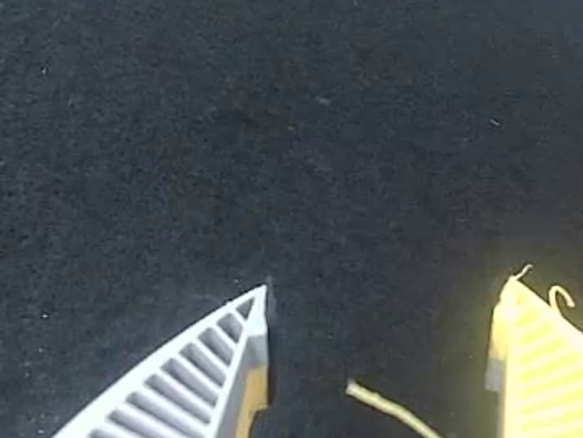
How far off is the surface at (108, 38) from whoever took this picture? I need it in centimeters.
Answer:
26 centimeters.
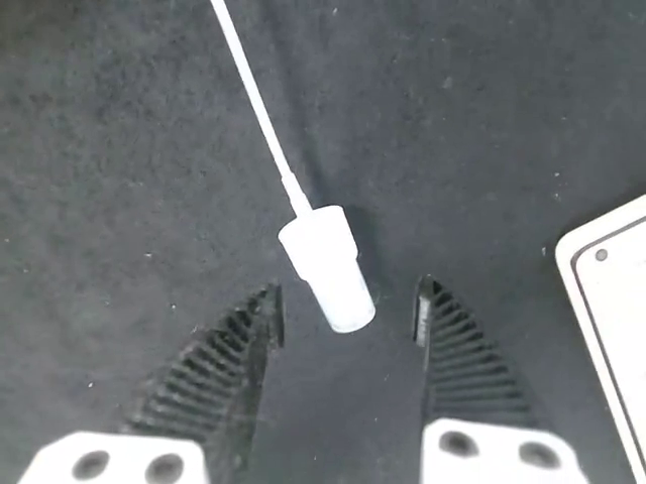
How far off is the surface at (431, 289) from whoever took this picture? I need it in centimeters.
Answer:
12 centimeters.
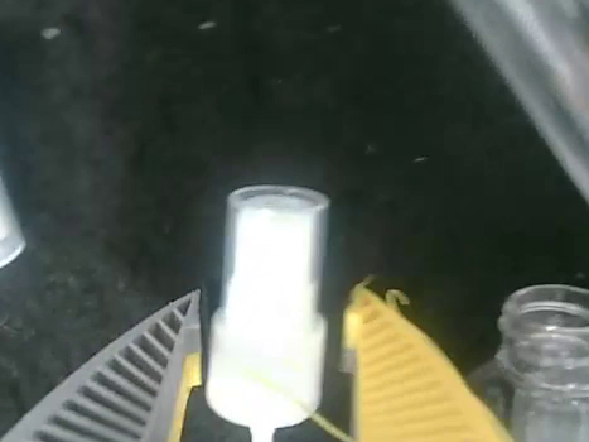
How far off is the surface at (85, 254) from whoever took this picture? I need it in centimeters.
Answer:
12 centimeters.
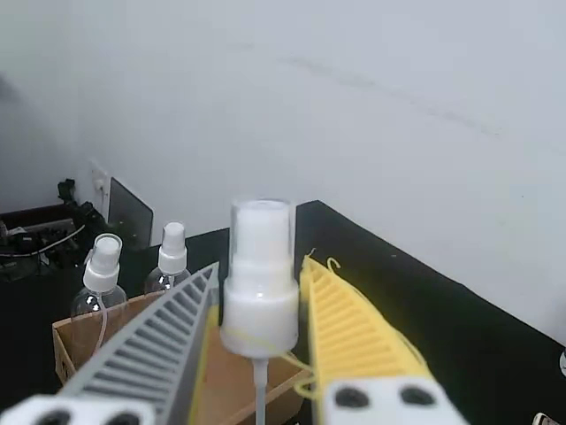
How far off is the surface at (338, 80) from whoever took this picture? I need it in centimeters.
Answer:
70 centimeters.
